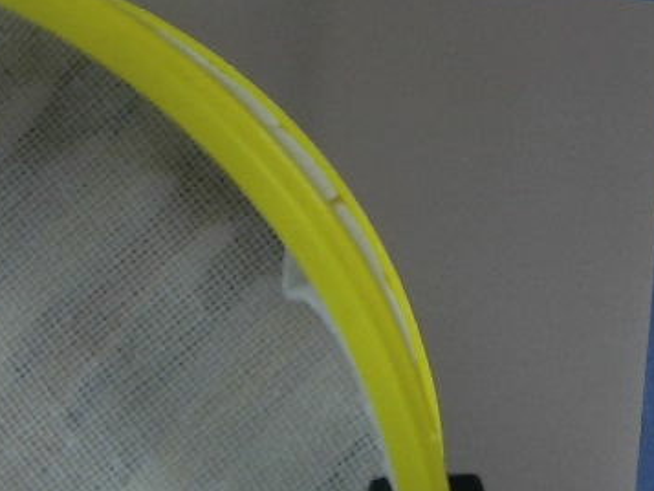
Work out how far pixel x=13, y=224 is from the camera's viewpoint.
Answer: approximately 15.3 cm
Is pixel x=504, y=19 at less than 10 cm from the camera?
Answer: no
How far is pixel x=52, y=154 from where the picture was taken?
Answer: approximately 14.8 cm
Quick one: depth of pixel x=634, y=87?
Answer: approximately 27.3 cm
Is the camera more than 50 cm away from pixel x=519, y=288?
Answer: no
